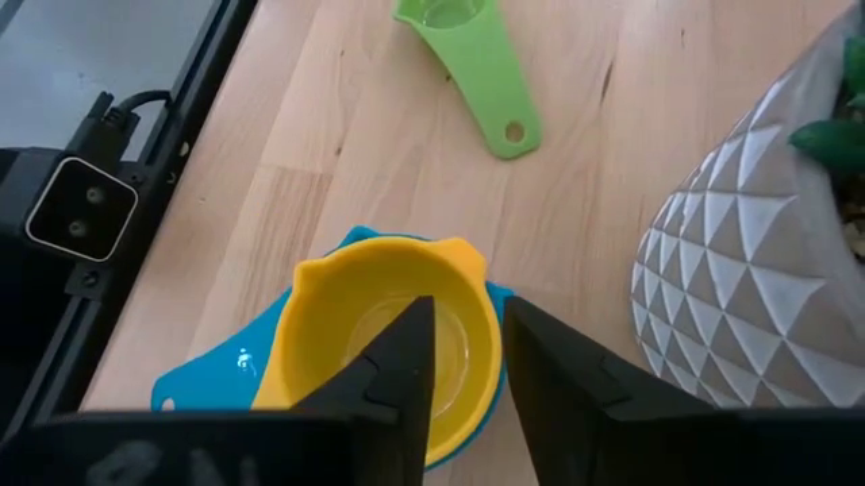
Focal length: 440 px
Is the yellow measuring cup at pixel (345, 304) within 3 centimeters of the gripper's line of approach? Write 1 for yes and 0 for no.
0

Depth to the yellow measuring cup at pixel (345, 304), please. Reply in plain English.
It's about 15.6 centimeters away.

